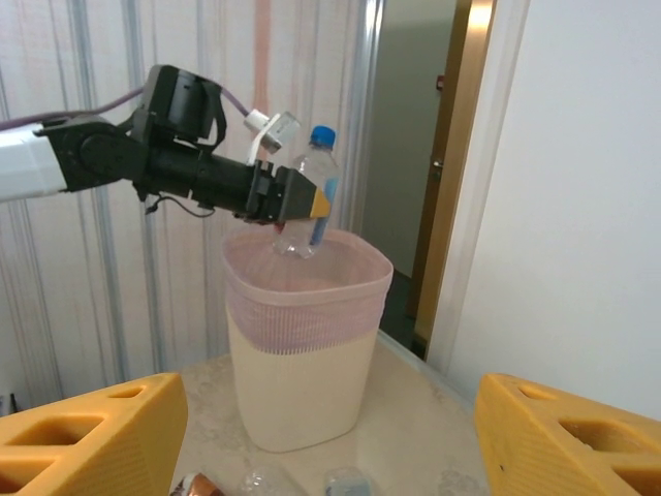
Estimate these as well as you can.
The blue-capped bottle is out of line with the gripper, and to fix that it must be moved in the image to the right.
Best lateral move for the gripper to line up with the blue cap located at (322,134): left.
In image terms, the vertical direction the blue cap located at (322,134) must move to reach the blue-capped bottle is down.
